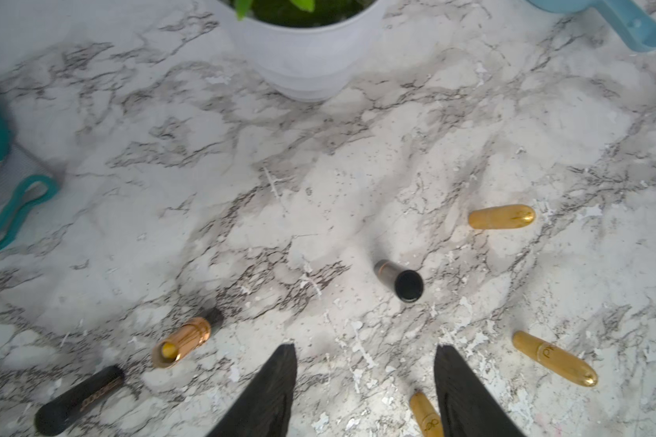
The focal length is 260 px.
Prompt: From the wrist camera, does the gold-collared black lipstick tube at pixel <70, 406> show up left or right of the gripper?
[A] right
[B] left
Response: B

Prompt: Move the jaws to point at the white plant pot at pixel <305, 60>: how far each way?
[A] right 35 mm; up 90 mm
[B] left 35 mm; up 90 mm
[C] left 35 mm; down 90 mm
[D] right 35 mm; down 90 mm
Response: B

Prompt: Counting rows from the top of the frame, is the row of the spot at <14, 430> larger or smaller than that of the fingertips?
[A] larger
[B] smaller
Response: A

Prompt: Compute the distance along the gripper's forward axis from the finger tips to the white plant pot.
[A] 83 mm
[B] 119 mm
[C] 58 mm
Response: B

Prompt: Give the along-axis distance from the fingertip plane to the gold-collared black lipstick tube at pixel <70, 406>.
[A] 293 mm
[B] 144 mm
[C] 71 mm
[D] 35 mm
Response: D

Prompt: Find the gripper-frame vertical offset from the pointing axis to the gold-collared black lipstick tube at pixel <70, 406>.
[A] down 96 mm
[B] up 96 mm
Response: A

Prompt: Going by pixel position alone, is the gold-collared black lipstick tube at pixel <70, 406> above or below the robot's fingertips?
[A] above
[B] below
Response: B

